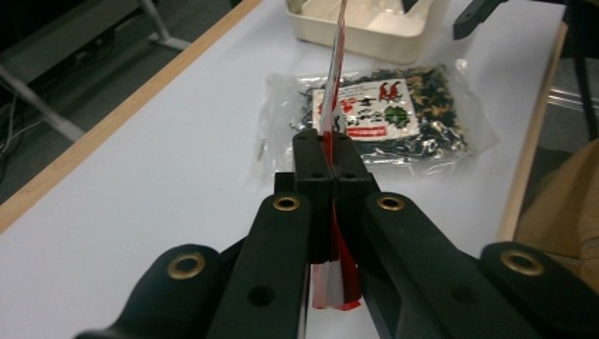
Let me know how far beyond the point at <290, 243> the point at <315, 102> sits along the viewing direction. In centimetres, please.
=> 33.8 centimetres
hey which is further back, the point at <62, 109> or the point at <181, 174>
=> The point at <62, 109>
So how far away from us is the point at <125, 280> in this picture? In centimetres, please.
=> 31.9 centimetres
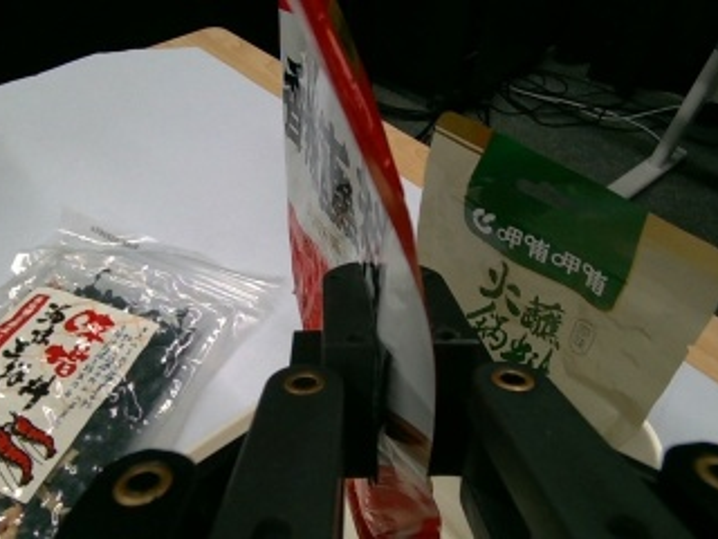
hey which is further back, the point at <535, 304> or the point at <422, 23>
=> The point at <422, 23>
So how far away from us is the kraft pouch @ <568, 279> in this picture? In centimetres, please.
=> 19.3 centimetres
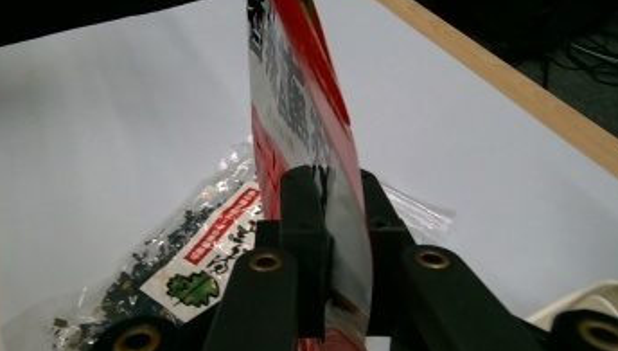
hey which is further back, the point at <536, 36> or the point at <297, 159>
=> The point at <536, 36>
So how far away from us is the point at <164, 337> in this picture? In centimetres, please.
=> 5.6 centimetres
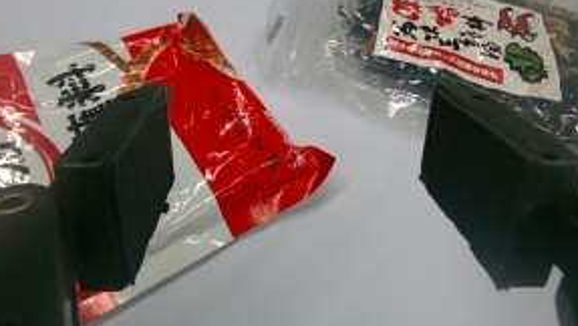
hey which is further back, the point at <560, 252> or the point at <413, 93>
=> The point at <413, 93>
So how far away from us is the point at <494, 143> in this picture? In centimetres, please.
=> 8.3 centimetres
